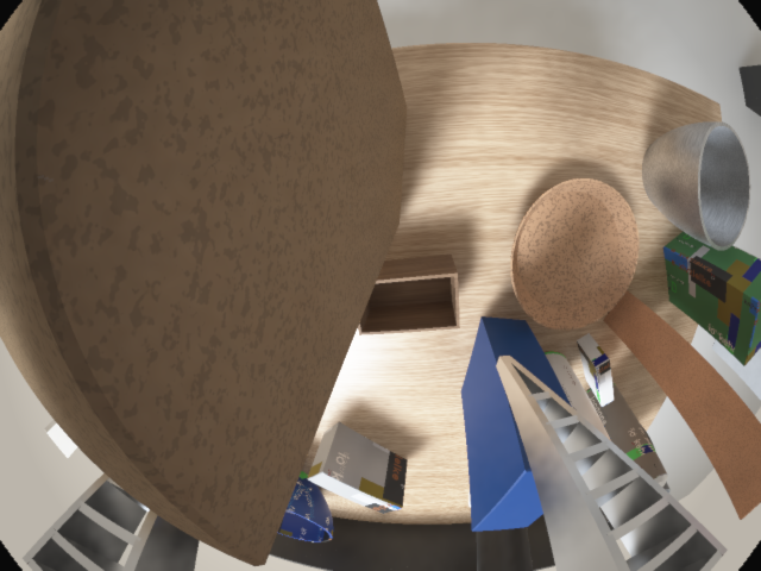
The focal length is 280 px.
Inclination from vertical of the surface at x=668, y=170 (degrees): 7
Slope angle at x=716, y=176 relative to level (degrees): 80
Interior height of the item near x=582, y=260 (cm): 1.6
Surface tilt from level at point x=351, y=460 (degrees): 90
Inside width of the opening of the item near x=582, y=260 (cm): 11.4
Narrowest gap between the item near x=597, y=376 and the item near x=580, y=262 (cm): 2.5
